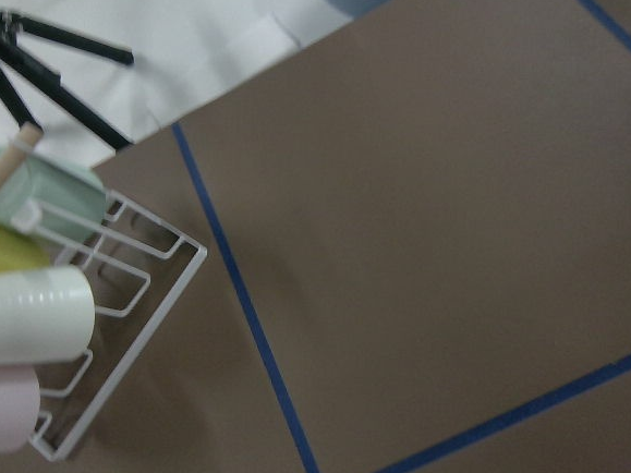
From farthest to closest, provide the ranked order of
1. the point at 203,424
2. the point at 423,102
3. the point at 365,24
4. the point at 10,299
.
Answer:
the point at 365,24
the point at 423,102
the point at 203,424
the point at 10,299

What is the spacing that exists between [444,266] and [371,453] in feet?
0.510

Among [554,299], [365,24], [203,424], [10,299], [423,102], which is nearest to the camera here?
[10,299]

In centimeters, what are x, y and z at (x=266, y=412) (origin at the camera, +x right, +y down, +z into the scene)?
(-4.0, 14.3, 41.1)

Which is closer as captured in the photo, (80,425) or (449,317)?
(449,317)

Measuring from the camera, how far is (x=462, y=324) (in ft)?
1.278

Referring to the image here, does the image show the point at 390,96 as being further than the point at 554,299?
Yes

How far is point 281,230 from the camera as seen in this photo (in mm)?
457

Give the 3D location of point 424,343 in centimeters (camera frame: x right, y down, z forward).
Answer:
(8.5, 8.4, 39.3)

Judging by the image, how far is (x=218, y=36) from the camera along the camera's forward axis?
68.8 cm

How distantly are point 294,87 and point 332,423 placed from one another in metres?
0.313

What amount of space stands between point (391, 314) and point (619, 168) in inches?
8.37

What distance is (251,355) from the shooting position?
429 mm

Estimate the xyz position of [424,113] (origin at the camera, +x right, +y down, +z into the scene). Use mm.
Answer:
(98, -110, 453)

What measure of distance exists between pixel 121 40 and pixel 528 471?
2.398 ft

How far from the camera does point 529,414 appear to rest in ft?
1.175

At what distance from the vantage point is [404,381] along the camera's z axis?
38.9cm

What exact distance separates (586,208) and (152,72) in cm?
57.2

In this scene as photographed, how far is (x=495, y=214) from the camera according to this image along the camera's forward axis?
0.409m

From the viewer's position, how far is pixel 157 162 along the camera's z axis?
1.701 ft

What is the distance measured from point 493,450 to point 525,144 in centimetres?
24.3

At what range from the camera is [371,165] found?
0.452m

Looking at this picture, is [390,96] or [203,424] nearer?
[203,424]
